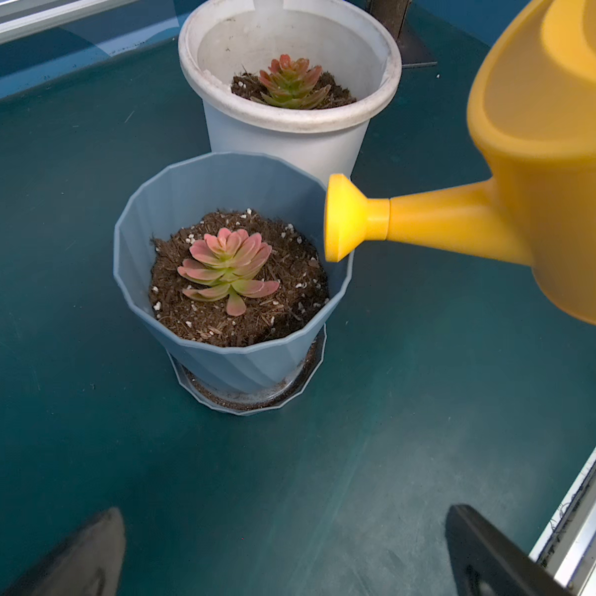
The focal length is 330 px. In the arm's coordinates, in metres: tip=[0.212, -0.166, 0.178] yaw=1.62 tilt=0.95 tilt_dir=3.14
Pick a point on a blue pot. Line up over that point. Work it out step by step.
Blue pot: pixel (227, 356)
Where the gripper would land: (269, 506)
Gap right in the image ≈ -0.026 m
Gap up in the image ≈ 0.062 m
Image right, in the arm's axes = (cos(yaw), sin(yaw)) = (cos(1.62), sin(1.62)) = (-0.049, 0.999)
Image up, in the arm's axes = (-sin(yaw), cos(yaw)) = (-0.999, -0.049)
Move = gap right · image right + gap up · image up = -0.026 · (-0.049, 0.999) + 0.062 · (-0.999, -0.049) = (-0.061, -0.029) m
Goal = tip + move = (0.212, -0.166) + (-0.061, -0.029) = (0.151, -0.195) m
Distance to move = √((-0.061)² + (-0.029)²) = 0.068 m
Lined up before the move (within 0.02 m)? 0.068 ≥ 0.02, so no
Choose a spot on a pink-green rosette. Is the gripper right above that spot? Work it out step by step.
Pink-green rosette: pixel (292, 82)
Where the gripper would land: (269, 506)
Gap right in the image ≈ 0.010 m
Gap up in the image ≈ 0.283 m
Image right, in the arm's axes = (cos(yaw), sin(yaw)) = (cos(1.62), sin(1.62)) = (-0.049, 0.999)
Image up, in the arm's axes = (-sin(yaw), cos(yaw)) = (-0.999, -0.049)
Move = gap right · image right + gap up · image up = 0.010 · (-0.049, 0.999) + 0.283 · (-0.999, -0.049) = (-0.283, -0.004) m
Goal = tip + move = (0.212, -0.166) + (-0.283, -0.004) = (-0.071, -0.170) m
Distance to move = √((-0.283)² + (-0.004)²) = 0.283 m
Lined up (within 0.02 m)? 0.283 ≥ 0.02, so no
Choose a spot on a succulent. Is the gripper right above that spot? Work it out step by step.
Succulent: pixel (227, 271)
Where the gripper would land: (269, 506)
Gap right in the image ≈ -0.032 m
Gap up in the image ≈ 0.123 m
Image right, in the arm's axes = (cos(yaw), sin(yaw)) = (cos(1.62), sin(1.62)) = (-0.049, 0.999)
Image up, in the arm's axes = (-sin(yaw), cos(yaw)) = (-0.999, -0.049)
Move = gap right · image right + gap up · image up = -0.032 · (-0.049, 0.999) + 0.123 · (-0.999, -0.049) = (-0.121, -0.038) m
Goal = tip + move = (0.212, -0.166) + (-0.121, -0.038) = (0.091, -0.204) m
Distance to move = √((-0.121)² + (-0.038)²) = 0.127 m
Lined up (within 0.02 m)? 0.127 ≥ 0.02, so no
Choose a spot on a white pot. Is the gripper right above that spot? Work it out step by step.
White pot: pixel (278, 134)
Where the gripper would land: (269, 506)
Gap right in the image ≈ -0.001 m
Gap up in the image ≈ 0.207 m
Image right, in the arm's axes = (cos(yaw), sin(yaw)) = (cos(1.62), sin(1.62)) = (-0.049, 0.999)
Image up, in the arm's axes = (-sin(yaw), cos(yaw)) = (-0.999, -0.049)
Move = gap right · image right + gap up · image up = -0.001 · (-0.049, 0.999) + 0.207 · (-0.999, -0.049) = (-0.207, -0.011) m
Goal = tip + move = (0.212, -0.166) + (-0.207, -0.011) = (0.005, -0.177) m
Distance to move = √((-0.207)² + (-0.011)²) = 0.207 m
Lined up (within 0.02 m)? 0.207 ≥ 0.02, so no
